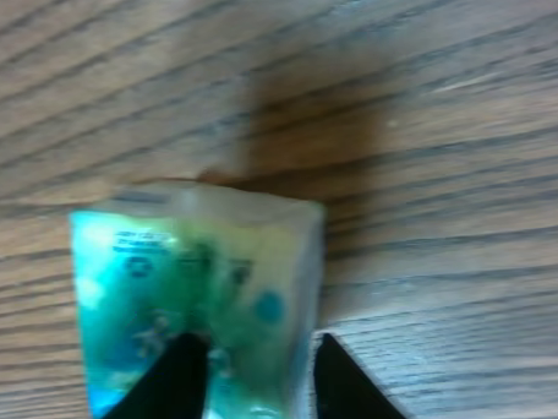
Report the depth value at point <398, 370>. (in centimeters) 10.8cm
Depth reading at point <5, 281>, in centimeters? 10.8cm
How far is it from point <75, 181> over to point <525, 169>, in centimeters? 10.6cm
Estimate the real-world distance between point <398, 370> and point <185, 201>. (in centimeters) 7.2cm
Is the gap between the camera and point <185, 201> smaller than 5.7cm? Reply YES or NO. NO
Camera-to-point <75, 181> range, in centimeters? 9.7cm
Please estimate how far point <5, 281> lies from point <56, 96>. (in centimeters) 5.6cm
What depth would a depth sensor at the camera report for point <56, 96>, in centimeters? 9.1cm
